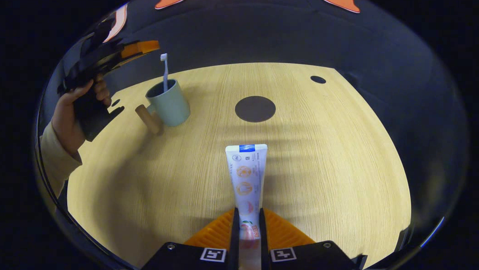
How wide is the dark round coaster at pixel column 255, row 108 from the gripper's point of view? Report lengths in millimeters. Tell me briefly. Around 95 millimetres across.
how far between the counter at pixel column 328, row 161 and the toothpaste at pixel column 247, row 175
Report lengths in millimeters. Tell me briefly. About 200 millimetres, straight-line.
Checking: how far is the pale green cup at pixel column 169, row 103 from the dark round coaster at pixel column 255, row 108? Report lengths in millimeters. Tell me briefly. Estimated: 195 millimetres.
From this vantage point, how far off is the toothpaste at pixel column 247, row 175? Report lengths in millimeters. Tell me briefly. Depth: 112 millimetres.
